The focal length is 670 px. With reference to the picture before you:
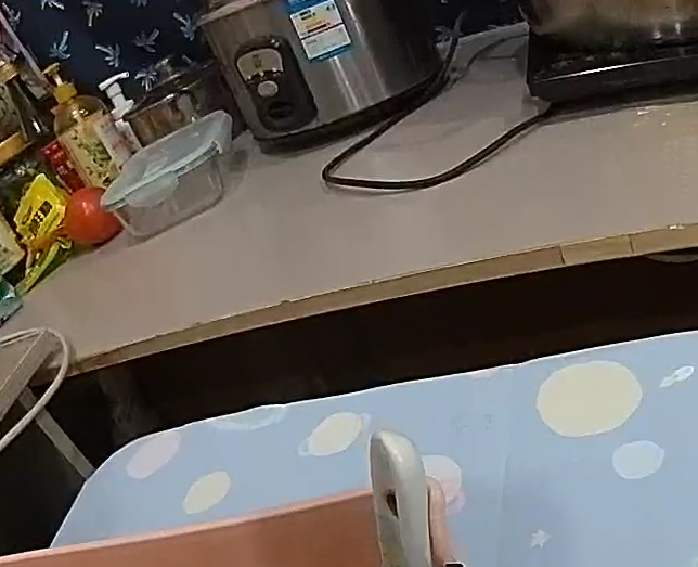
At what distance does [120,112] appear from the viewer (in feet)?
3.23

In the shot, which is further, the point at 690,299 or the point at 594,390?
the point at 690,299

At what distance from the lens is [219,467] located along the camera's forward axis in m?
0.41

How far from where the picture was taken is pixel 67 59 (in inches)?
42.80

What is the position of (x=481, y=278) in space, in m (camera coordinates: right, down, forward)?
(0.083, -0.004, 0.421)

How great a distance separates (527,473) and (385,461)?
20.7 cm

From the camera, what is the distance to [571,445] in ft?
0.99

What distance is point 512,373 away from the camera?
0.37 metres

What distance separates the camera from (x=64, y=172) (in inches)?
36.22

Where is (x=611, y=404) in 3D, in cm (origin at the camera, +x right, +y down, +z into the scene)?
(13.1, 5.8, 31.3)

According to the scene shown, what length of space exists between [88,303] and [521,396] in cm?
48.3

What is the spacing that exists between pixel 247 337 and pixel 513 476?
324mm

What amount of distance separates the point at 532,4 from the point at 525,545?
0.51 metres

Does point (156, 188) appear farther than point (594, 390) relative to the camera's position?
Yes

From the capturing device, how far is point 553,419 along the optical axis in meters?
0.32

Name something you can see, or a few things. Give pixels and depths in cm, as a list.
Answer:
- white ceramic spoon (402, 512): 11.4 cm

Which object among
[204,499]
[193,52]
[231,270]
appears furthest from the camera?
[193,52]

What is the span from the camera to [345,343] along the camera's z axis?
1.787ft
